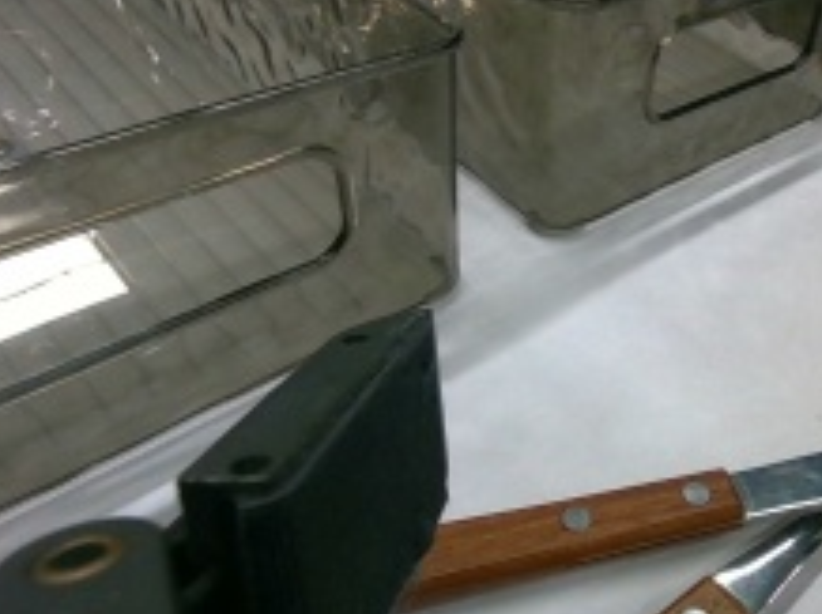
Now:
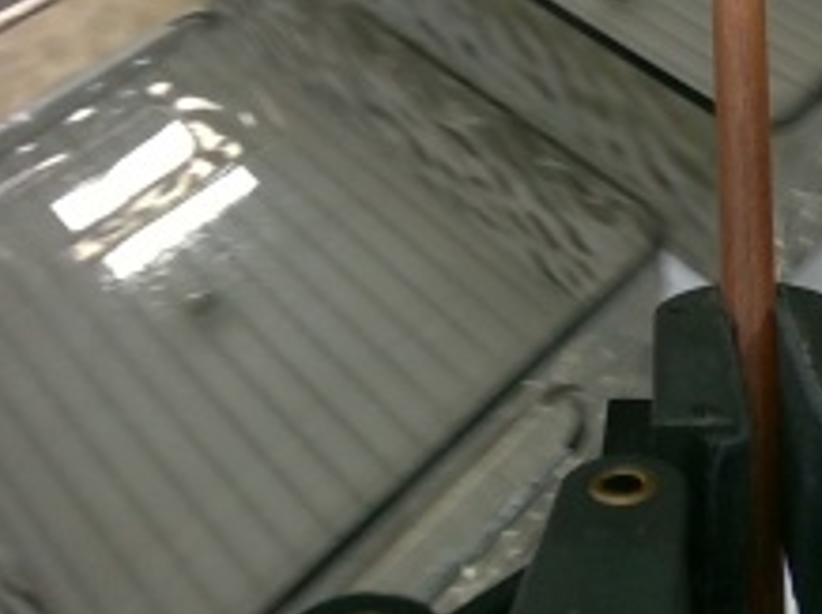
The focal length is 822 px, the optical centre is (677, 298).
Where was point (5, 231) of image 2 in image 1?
out of view
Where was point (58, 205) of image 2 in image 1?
out of view
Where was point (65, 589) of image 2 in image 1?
out of view
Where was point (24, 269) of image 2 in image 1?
out of view
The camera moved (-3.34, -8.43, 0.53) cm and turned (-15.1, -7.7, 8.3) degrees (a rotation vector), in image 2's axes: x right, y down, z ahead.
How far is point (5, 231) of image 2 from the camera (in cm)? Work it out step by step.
Match in image 1: out of view, so can't triangulate
Estimated depth ≈ 26.6 cm
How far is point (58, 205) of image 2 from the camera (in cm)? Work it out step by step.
Match in image 1: out of view, so can't triangulate
Estimated depth ≈ 27.1 cm
